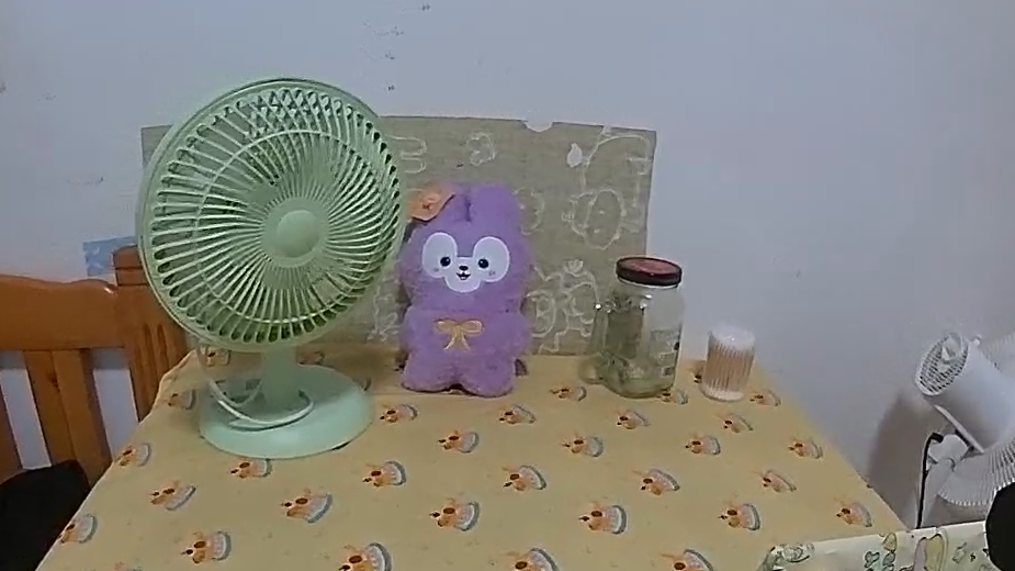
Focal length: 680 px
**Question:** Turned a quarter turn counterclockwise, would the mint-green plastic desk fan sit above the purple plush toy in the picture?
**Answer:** no

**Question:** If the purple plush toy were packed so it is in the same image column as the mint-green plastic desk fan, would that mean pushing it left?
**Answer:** yes

